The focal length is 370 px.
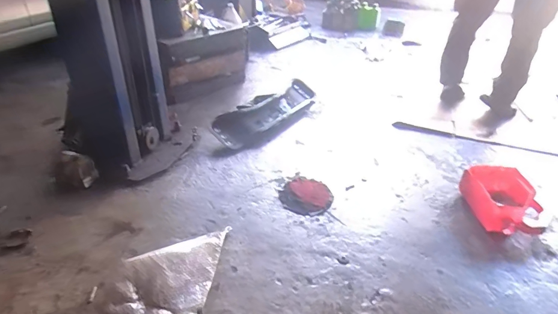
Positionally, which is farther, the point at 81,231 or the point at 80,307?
the point at 81,231

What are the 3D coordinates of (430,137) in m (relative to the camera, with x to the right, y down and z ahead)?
(0.702, -0.090, 1.714)

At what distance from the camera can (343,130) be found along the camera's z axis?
1689 millimetres

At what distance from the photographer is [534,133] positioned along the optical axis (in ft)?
5.864

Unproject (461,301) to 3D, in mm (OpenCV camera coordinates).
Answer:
(460, 364, 933)

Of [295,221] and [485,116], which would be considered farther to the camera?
[485,116]

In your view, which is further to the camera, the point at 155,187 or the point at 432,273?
the point at 155,187

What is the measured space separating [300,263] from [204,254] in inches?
10.24

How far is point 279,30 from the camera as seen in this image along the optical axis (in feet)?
9.064

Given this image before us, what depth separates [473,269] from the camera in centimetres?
103.0

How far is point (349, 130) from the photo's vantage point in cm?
170.2

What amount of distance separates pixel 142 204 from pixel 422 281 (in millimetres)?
821

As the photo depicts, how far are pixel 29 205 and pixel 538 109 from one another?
8.055ft

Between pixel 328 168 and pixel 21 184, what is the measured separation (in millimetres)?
1141

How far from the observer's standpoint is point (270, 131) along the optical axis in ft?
5.333

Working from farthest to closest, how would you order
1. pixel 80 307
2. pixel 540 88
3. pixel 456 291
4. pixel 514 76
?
pixel 540 88, pixel 514 76, pixel 456 291, pixel 80 307

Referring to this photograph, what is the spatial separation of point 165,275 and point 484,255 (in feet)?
2.954

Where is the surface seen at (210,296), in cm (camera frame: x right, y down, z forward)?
(-16.5, 33.8, 89.7)

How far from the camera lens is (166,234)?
1044 millimetres

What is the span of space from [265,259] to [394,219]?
17.85 inches

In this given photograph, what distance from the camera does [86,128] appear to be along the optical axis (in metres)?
1.115

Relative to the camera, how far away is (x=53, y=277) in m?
0.927

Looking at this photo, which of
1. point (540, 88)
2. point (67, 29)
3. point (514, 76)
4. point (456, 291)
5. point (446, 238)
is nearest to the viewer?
point (67, 29)
